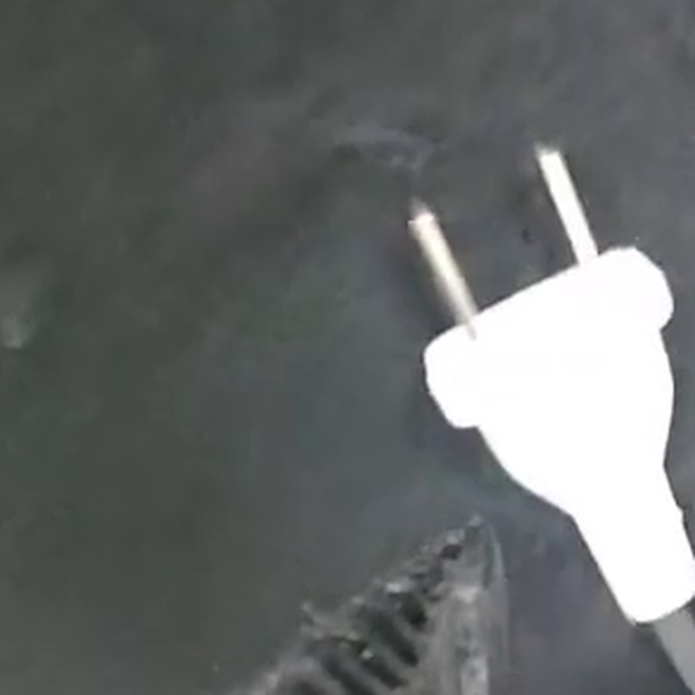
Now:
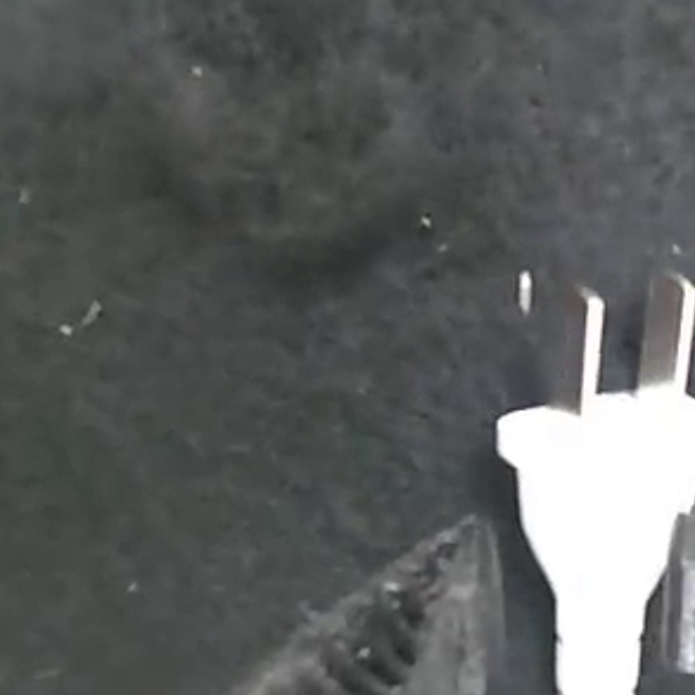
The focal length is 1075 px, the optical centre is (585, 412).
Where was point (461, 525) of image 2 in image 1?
moved
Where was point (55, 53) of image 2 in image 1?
out of view
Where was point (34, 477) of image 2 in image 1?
out of view
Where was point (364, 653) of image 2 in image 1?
on the gripper
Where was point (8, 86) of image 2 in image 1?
out of view
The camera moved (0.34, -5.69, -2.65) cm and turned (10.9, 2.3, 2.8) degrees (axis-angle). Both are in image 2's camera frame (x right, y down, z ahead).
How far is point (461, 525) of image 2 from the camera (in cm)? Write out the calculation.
Match in image 1: it moved, so can't triangulate
Estimated depth ≈ 12.2 cm
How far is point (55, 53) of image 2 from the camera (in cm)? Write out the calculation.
Match in image 1: out of view, so can't triangulate
Estimated depth ≈ 11.2 cm
